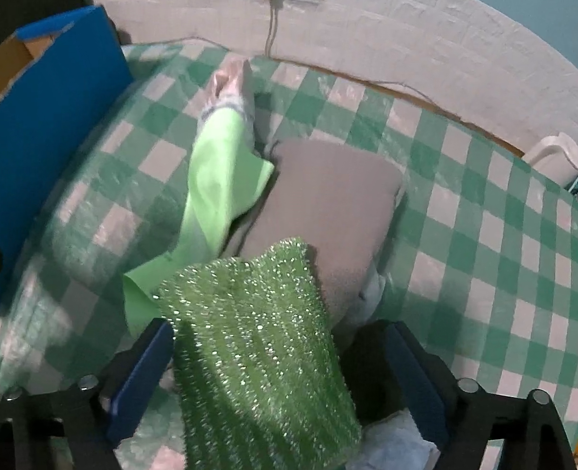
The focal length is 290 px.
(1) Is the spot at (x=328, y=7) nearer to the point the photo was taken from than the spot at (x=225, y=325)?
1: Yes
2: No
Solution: 2
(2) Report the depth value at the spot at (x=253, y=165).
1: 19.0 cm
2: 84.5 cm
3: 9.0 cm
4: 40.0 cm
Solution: 1
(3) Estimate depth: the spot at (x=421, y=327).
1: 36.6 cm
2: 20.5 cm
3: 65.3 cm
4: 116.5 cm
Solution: 2
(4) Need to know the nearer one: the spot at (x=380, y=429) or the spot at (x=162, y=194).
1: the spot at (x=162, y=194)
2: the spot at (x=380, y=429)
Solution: 2
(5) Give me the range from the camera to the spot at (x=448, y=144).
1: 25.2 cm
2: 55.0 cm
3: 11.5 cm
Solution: 1
